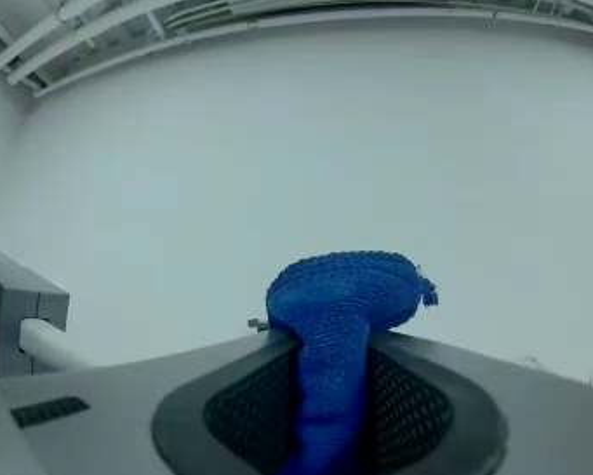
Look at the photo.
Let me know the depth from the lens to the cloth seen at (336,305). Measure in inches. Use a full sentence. The cloth seen at (336,305) appears at a camera distance of 3.7 in.
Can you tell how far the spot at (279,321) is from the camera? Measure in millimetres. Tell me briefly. The depth of the spot at (279,321) is 104 mm.
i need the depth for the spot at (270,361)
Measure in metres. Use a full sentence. From the lens, the spot at (270,361) is about 0.086 m away.
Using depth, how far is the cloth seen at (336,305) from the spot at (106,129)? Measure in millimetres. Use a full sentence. The 3D distance between the cloth seen at (336,305) and the spot at (106,129) comes to 1698 mm.
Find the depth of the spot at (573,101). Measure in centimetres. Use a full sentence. The spot at (573,101) lies at roughly 75.5 cm from the camera.
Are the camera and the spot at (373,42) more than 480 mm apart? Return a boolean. True
